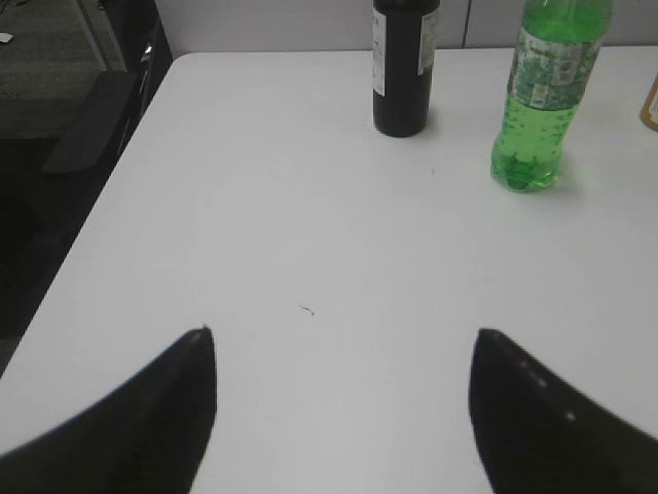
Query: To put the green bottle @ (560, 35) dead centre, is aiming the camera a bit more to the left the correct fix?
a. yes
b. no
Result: b
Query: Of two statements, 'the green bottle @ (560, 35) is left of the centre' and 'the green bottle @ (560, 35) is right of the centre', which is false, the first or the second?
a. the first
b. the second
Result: a
